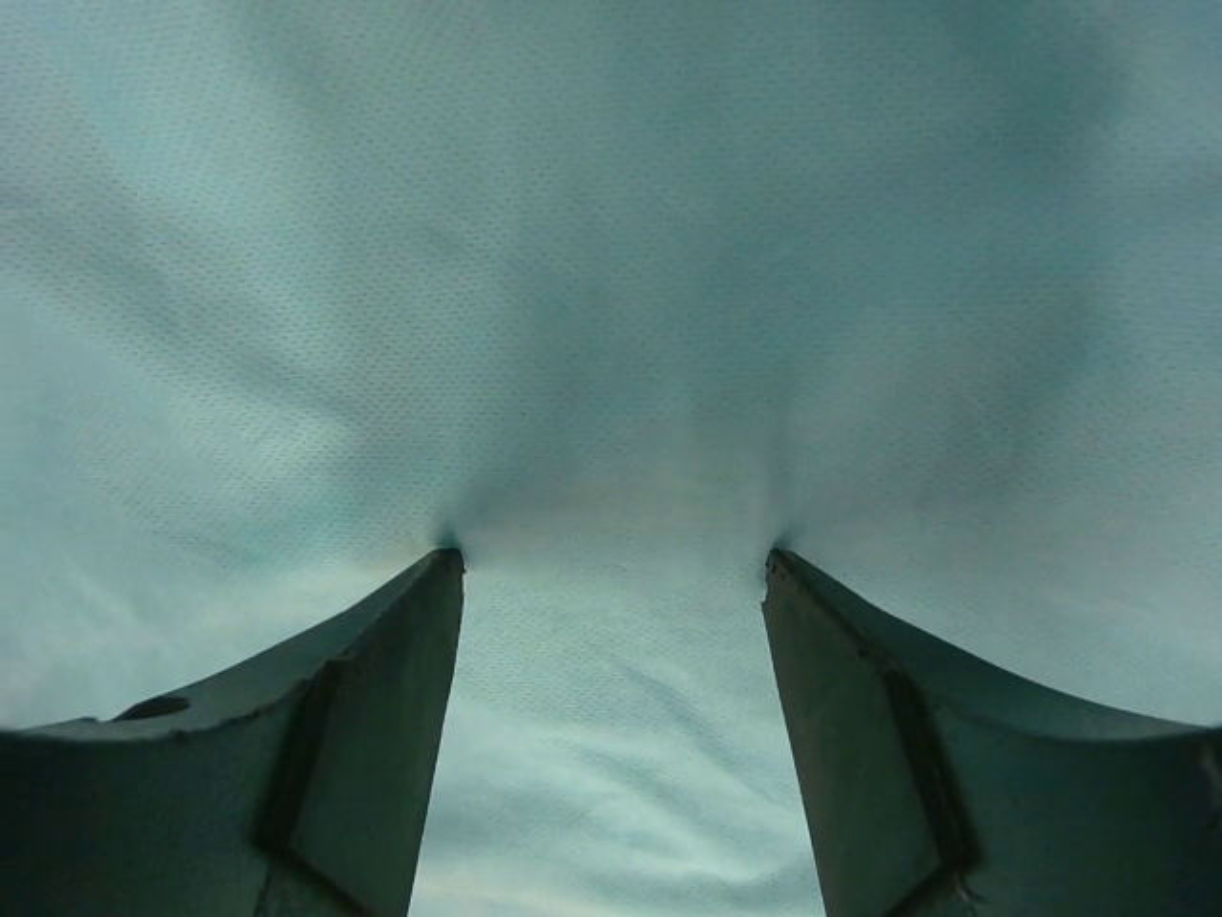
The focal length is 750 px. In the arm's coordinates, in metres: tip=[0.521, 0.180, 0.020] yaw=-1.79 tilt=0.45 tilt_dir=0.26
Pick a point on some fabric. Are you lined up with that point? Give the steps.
Fabric: at (621, 297)
Spot straight below the gripper: (612, 556)
Offset right in the image: about 0.003 m
Offset up in the image: about 0.053 m
Image right, in the arm's axes = (cos(yaw), sin(yaw)) = (cos(-1.79), sin(-1.79)) = (-0.217, -0.976)
Image up, in the arm's axes = (-sin(yaw), cos(yaw)) = (0.976, -0.217)
Move = offset right * image right + offset up * image up = 0.003 * (-0.217, -0.976) + 0.053 * (0.976, -0.217) = (0.051, -0.014) m
Goal = tip + move = (0.521, 0.180) + (0.051, -0.014) = (0.572, 0.166) m
Length of the move = sqrt(0.051^2 + (-0.014)^2) = 0.053 m
Lined up (within 0.02 m)? 0.053 >= 0.02, so no
